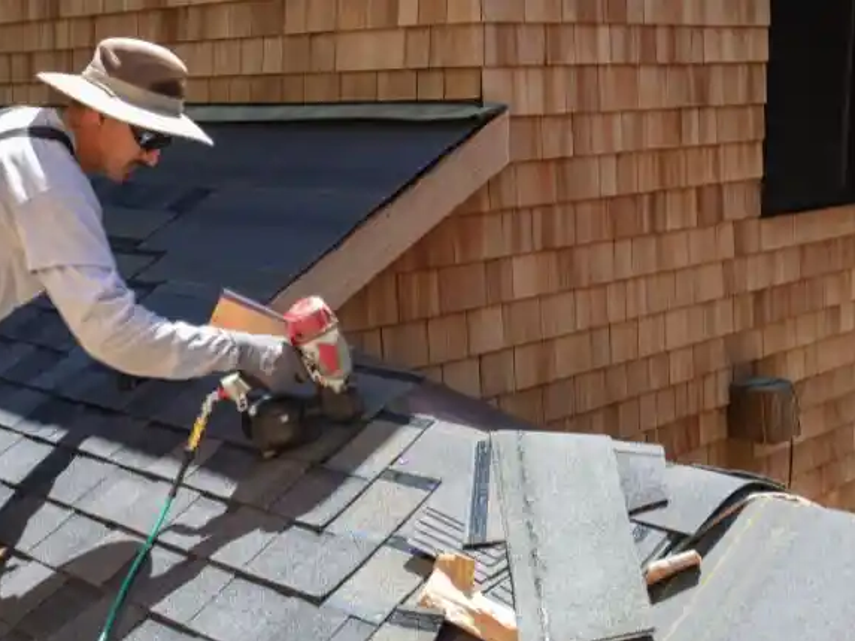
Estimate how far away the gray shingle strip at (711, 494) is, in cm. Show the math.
Edge pixels: (632, 517), (776, 487)
Physical size ≈ 36.3 cm
Size in pixels = sqrt((776 - 632)^2 + (517 - 487)^2) = 147 px
Focal length ≈ 1210 px
Distance from the camera = focal length * physical size / size in pixels = 1210 * 36.3 / 147 = 298.8 cm
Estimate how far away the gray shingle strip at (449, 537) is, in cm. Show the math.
Edge pixels: (409, 525), (507, 567)
Physical size ≈ 26.2 cm
Size in pixels = sqrt((507 - 409)^2 + (567 - 525)^2) = 107 px
Distance from the camera = focal length * physical size / size in pixels = 1210 * 26.2 / 107 = 296.3 cm
